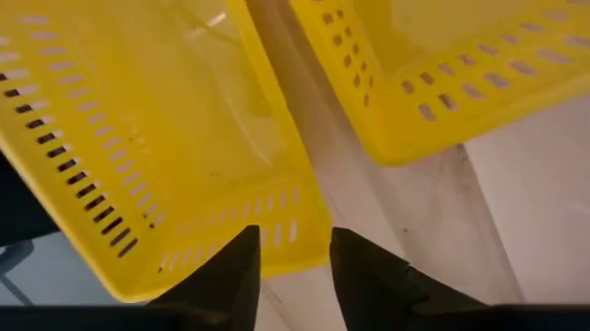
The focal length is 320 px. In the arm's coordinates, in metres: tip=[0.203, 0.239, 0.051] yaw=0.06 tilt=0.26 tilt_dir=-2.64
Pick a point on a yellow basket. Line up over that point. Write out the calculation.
Yellow basket: pixel (444, 66)
Where the gripper would land: (315, 170)
Offset right in the image ≈ 0.044 m
Offset up in the image ≈ 0.050 m
Image right, in the arm's axes = (cos(yaw), sin(yaw)) = (cos(0.06), sin(0.06)) = (0.998, 0.060)
Image up, in the arm's axes = (-sin(yaw), cos(yaw)) = (-0.060, 0.998)
Move = offset right × image right + offset up × image up = 0.044 × (0.998, 0.060) + 0.050 × (-0.060, 0.998) = (0.041, 0.053) m
New position = tip + move = (0.203, 0.239) + (0.041, 0.053) = (0.244, 0.292) m
Distance to move = √(0.041² + 0.053²) = 0.067 m
Lined up to begin with (within 0.02 m)? 0.067 ≥ 0.02, so no
